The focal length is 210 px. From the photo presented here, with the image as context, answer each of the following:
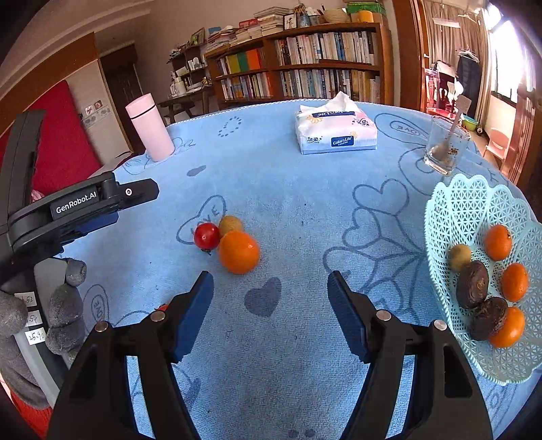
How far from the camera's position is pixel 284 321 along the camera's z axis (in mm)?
152

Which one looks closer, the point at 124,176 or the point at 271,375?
the point at 271,375

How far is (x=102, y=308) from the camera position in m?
0.18

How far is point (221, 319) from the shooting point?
16.1cm

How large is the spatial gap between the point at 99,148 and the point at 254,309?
12.336ft

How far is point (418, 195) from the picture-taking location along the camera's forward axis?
0.683 ft

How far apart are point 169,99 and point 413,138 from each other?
2.86 m

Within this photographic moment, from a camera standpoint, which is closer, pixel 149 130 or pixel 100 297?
pixel 100 297

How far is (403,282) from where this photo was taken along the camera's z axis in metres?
0.15

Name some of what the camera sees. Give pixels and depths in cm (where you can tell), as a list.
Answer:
- pink thermos (151, 132): 37.6 cm
- small tan-brown fruit (230, 225): 20.8 cm
- cherry tomato (207, 236): 20.5 cm
- blue towel-like cloth (288, 190): 25.8 cm
- pale blue lattice basket (464, 203)
- spoon (445, 147)

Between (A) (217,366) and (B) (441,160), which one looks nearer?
(A) (217,366)

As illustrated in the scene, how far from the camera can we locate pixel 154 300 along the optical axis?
18.1 cm

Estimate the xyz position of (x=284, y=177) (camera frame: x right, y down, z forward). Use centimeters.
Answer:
(2.1, -6.0, 27.6)

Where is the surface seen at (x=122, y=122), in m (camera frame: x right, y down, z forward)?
(-2.532, -1.729, 2.644)

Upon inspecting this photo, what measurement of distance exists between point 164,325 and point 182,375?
109mm

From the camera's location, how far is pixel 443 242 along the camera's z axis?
14.8 cm

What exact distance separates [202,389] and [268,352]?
0.06 meters

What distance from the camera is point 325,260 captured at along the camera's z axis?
0.18 metres
